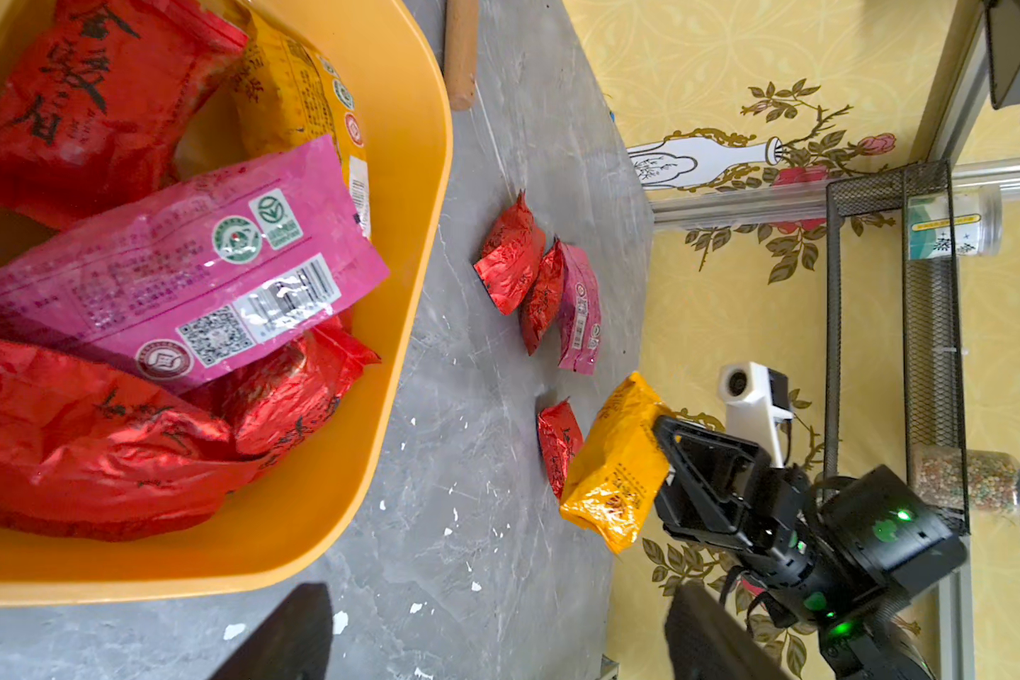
If this photo were mirrored horizontally, which would appear on the right, the red sachet near [112, 79] or the wooden tool handle?

the red sachet

After rotating the image 180 degrees, does the red sachet near [112, 79] appear to the left of the wooden tool handle?

no

